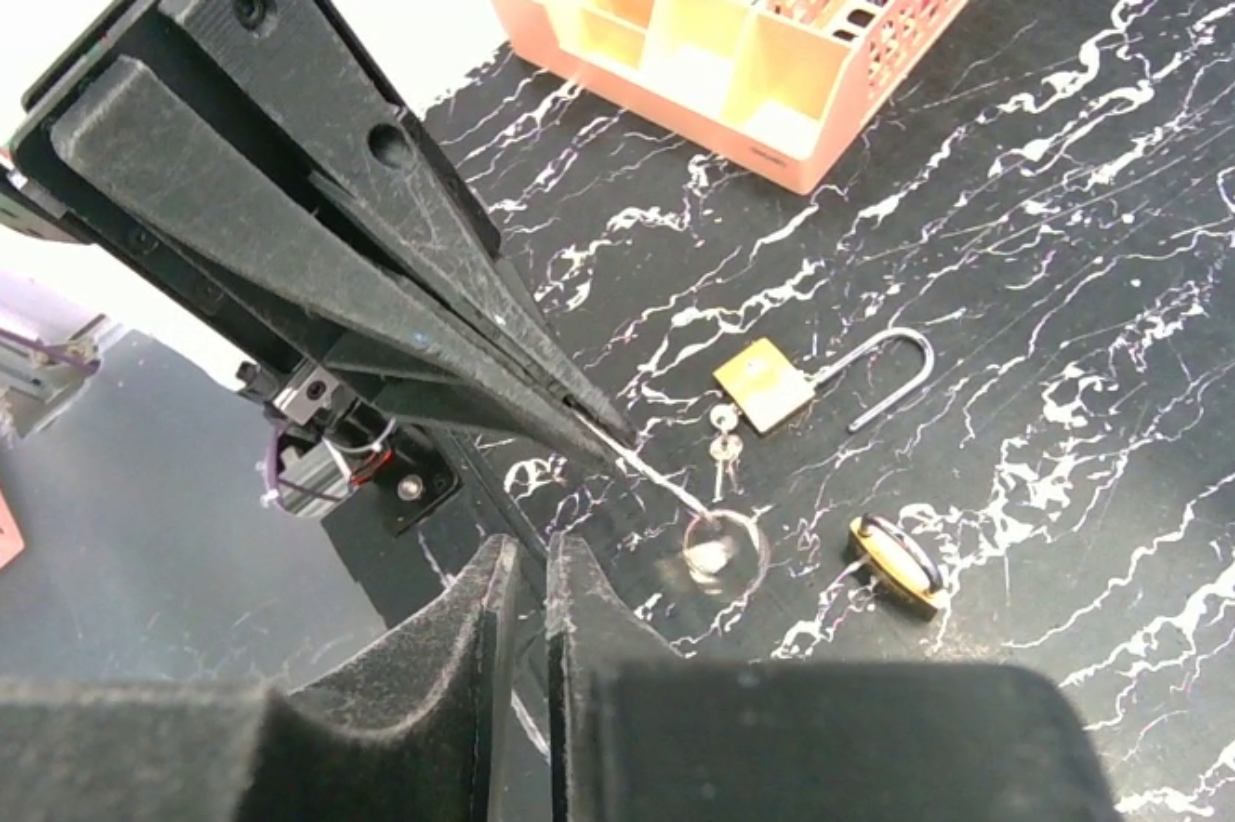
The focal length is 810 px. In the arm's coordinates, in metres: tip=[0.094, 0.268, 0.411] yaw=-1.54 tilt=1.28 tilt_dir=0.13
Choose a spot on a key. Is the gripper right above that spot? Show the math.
Key: pixel (674, 488)
Where the gripper would land: (761, 714)
Offset right in the picture ≈ -0.042 m
Offset up in the picture ≈ 0.149 m
Picture right, in the arm's axes = (cos(yaw), sin(yaw)) = (cos(-1.54), sin(-1.54)) = (0.031, -1.000)
Picture up, in the arm's axes = (-sin(yaw), cos(yaw)) = (1.000, 0.031)
Move = offset right × picture right + offset up × picture up = -0.042 × (0.031, -1.000) + 0.149 × (1.000, 0.031) = (0.148, 0.047) m
New position = tip + move = (0.094, 0.268) + (0.148, 0.047) = (0.242, 0.315) m
Length of the move = √(0.148² + 0.047²) = 0.155 m
Lined up (within 0.02 m)? 0.155 ≥ 0.02, so no
